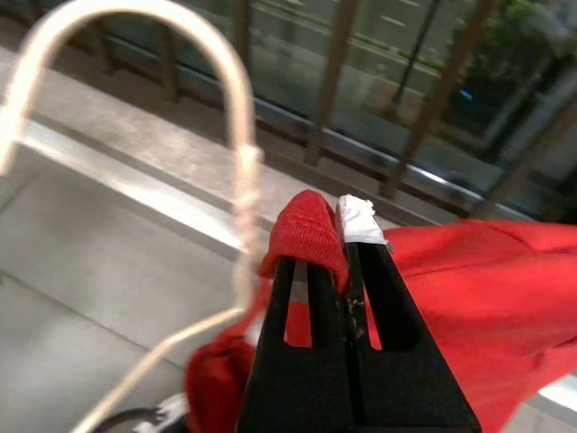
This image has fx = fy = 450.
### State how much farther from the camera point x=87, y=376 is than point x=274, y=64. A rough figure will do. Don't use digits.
eighteen centimetres

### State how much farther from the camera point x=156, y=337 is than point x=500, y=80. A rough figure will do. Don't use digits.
thirty-nine centimetres

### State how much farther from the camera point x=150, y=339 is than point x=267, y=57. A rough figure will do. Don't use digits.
twenty-four centimetres

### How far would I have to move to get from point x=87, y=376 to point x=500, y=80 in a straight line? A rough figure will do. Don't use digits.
eighty-six centimetres

